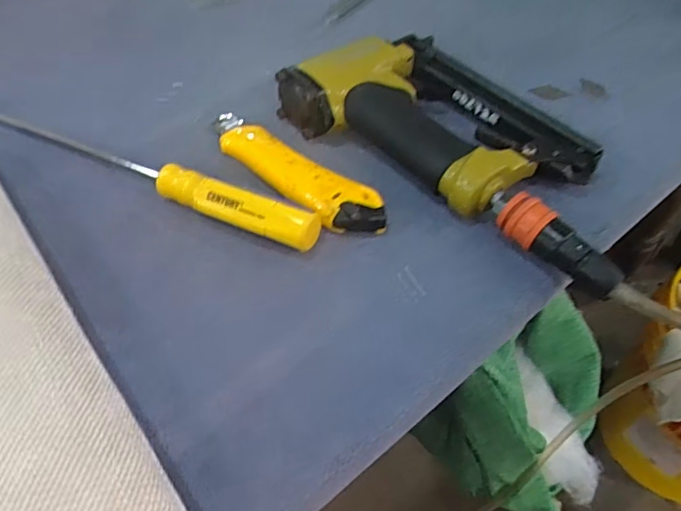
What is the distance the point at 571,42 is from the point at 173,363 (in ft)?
1.597

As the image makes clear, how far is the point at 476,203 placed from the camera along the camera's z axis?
33.8cm

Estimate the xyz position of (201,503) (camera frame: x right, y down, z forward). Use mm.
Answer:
(-64, 114, 250)

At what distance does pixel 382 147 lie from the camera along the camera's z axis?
1.302ft

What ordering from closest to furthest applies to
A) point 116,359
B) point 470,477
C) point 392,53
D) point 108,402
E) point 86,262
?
1. point 108,402
2. point 116,359
3. point 86,262
4. point 392,53
5. point 470,477

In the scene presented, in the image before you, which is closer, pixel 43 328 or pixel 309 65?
pixel 43 328

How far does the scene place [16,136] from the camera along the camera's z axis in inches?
15.90

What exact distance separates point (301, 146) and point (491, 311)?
183 millimetres

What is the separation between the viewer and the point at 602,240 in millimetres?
352

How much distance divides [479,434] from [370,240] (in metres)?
0.237

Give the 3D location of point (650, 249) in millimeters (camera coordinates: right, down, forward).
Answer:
(651, -12, 1145)

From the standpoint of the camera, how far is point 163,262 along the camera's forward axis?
0.337 meters

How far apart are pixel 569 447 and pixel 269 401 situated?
1.409 ft

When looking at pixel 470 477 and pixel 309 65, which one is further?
pixel 470 477

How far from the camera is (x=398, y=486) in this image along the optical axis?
94.6cm

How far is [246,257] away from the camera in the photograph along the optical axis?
341 millimetres

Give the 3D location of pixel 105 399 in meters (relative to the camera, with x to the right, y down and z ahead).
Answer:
(-0.102, 0.062, 0.236)

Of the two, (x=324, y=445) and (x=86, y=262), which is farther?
(x=86, y=262)

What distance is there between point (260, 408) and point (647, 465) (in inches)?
37.64

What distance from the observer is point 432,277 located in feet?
1.078

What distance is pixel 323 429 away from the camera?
0.274 m

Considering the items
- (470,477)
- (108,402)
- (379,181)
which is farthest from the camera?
(470,477)

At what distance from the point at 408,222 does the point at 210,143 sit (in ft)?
0.528
